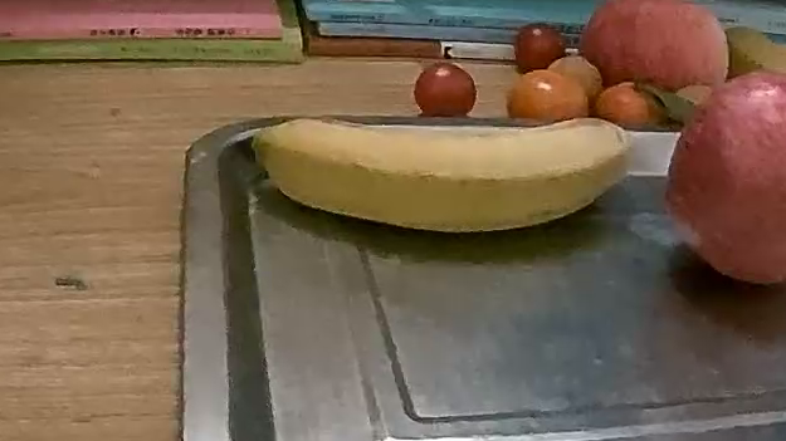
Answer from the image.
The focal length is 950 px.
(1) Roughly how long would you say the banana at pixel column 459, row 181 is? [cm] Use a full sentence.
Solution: The object referred to as the banana at pixel column 459, row 181 is roughly 11.7 centimetres long.
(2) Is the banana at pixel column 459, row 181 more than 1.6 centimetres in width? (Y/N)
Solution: Y
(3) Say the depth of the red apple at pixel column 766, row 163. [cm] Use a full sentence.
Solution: From the lens, the red apple at pixel column 766, row 163 is about 25.4 centimetres away.
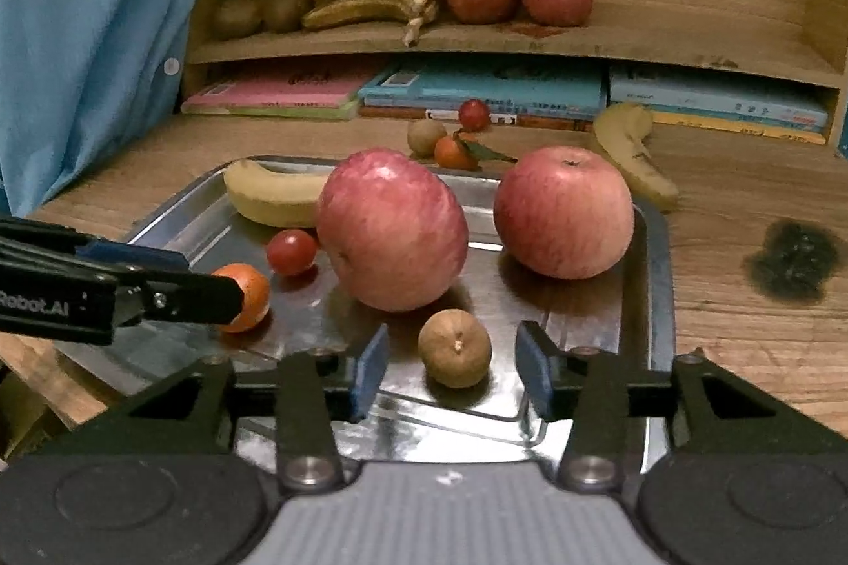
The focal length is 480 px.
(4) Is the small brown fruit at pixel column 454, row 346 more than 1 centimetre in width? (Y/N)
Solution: Y
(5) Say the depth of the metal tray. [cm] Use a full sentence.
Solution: From the lens, the metal tray is about 20.0 centimetres away.
